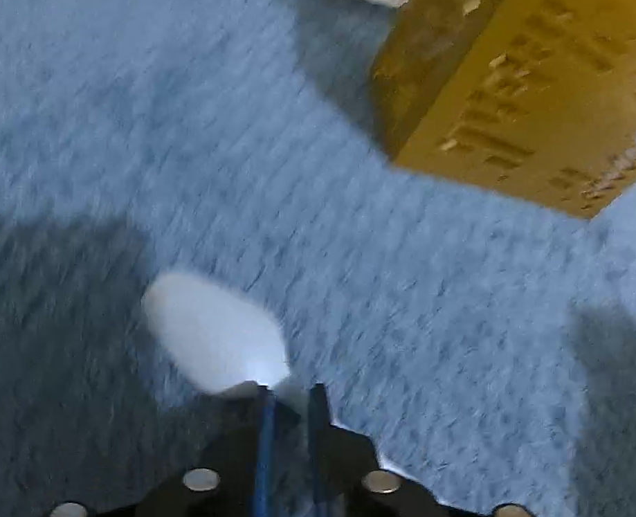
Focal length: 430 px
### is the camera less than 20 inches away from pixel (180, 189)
yes

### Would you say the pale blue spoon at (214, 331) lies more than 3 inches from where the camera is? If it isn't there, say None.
yes

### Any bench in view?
no

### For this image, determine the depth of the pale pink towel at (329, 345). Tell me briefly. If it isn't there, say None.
None

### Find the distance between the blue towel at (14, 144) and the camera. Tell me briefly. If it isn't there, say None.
The blue towel at (14, 144) is at a depth of 5.7 inches.

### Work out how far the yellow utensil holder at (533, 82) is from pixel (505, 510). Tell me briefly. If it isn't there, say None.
Taking depth into account, the yellow utensil holder at (533, 82) and pixel (505, 510) are 6.1 inches apart.

